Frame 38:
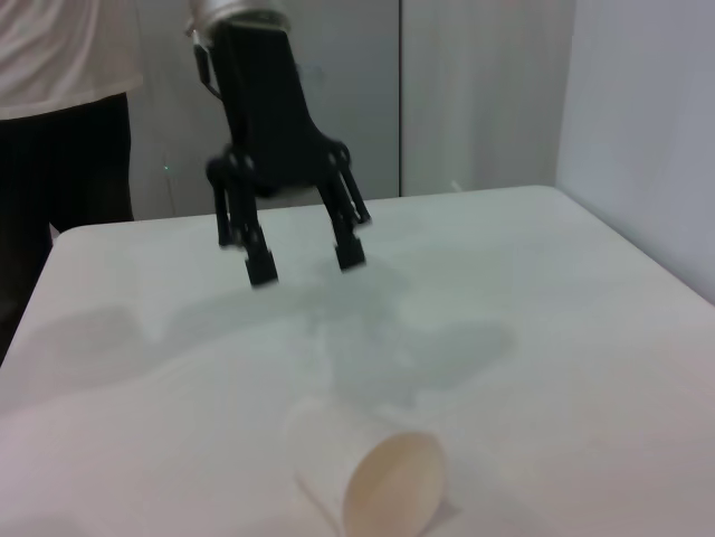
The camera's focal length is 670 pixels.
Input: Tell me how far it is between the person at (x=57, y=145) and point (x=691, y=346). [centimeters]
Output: 93.4 centimetres
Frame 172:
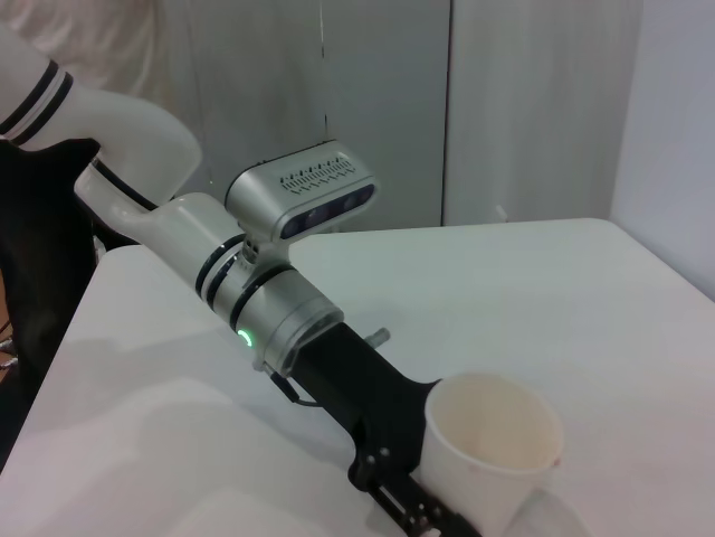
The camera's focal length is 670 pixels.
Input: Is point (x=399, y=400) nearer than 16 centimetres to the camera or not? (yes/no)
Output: No
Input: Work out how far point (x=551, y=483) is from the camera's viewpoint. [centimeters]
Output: 45.4 centimetres
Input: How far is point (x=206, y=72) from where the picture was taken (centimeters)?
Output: 154.5 centimetres
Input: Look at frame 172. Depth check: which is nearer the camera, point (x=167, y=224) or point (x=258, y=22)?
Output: Point (x=167, y=224)
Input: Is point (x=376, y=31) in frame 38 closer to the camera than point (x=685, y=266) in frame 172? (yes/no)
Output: No
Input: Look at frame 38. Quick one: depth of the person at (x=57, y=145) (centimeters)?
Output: 106.2 centimetres
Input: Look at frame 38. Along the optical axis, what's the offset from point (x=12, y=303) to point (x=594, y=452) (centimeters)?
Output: -69.3 centimetres
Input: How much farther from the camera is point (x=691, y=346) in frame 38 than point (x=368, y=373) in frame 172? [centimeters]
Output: 17.5 centimetres
